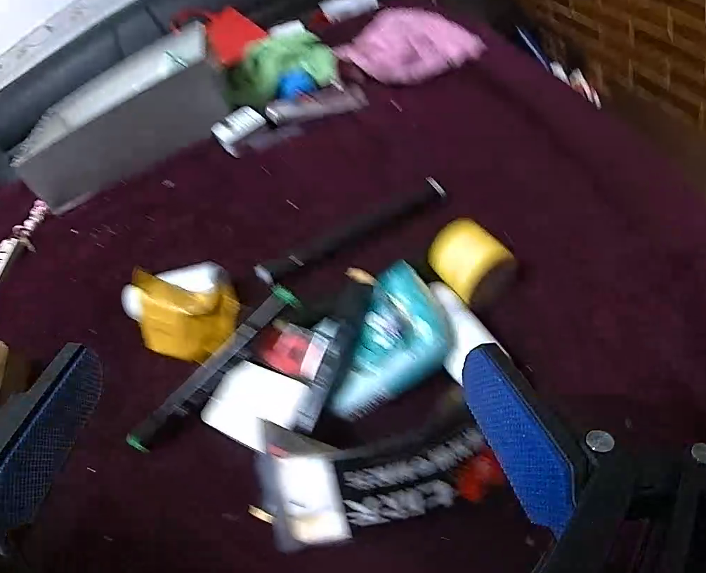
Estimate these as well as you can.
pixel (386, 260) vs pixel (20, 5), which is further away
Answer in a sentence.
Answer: It's pixel (20, 5).
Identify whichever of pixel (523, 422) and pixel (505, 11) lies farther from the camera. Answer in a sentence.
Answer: It would be pixel (505, 11).
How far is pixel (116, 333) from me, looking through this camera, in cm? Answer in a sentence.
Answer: Its depth is about 31.5 cm.
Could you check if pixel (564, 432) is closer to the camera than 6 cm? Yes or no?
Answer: No
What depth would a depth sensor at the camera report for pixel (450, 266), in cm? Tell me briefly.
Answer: Maybe 23.9 cm.
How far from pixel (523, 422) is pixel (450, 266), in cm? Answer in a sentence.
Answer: It comes to 16.1 cm.
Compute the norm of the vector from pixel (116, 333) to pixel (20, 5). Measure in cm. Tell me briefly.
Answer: roughly 165.2 cm
